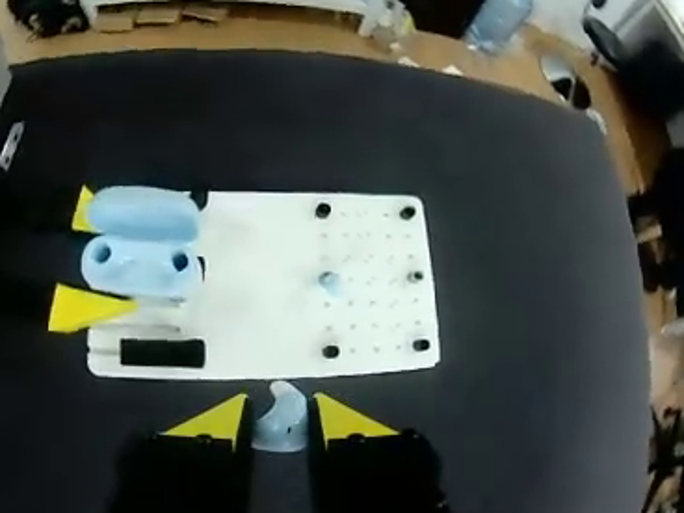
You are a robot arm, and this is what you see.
greater camera distance (the surface at (512, 290), the surface at (69, 493)): the surface at (512, 290)
greater camera distance (the surface at (348, 186), the surface at (28, 38)): the surface at (28, 38)
depth to the surface at (261, 214): 33 cm
line length the surface at (261, 214) to the surface at (348, 186): 9 cm
the surface at (530, 439) depth (from camera): 34 cm
direct distance the surface at (530, 439)–the surface at (28, 38): 204 cm
